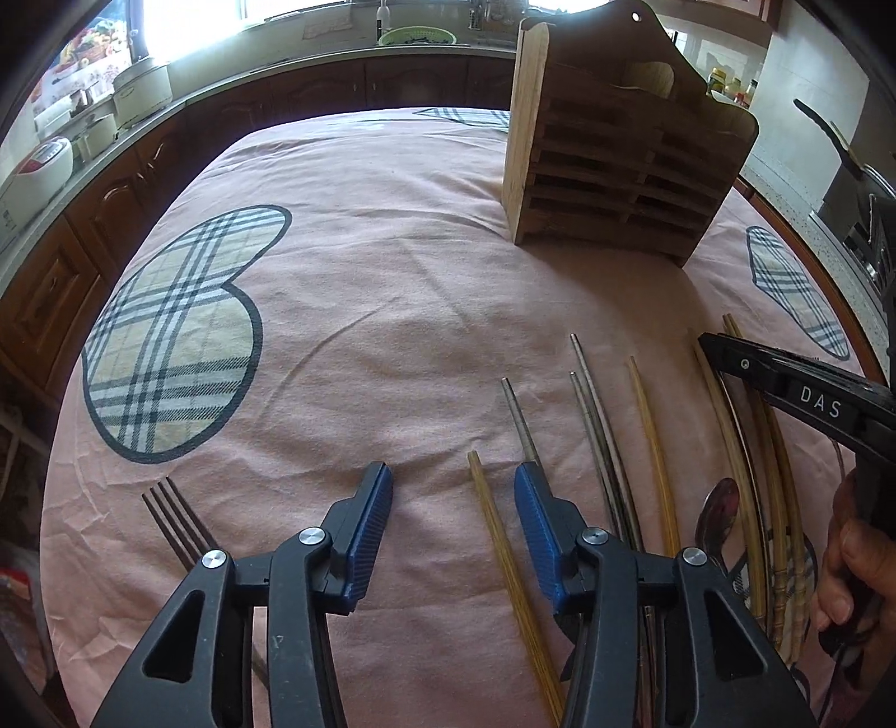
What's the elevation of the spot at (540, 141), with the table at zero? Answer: 0.067 metres.
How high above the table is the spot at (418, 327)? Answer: 0.000 metres.
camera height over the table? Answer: 0.124 metres.
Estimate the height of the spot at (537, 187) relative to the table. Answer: 0.038 metres.
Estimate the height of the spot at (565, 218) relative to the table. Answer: 0.019 metres.
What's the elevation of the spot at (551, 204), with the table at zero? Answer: 0.027 metres.
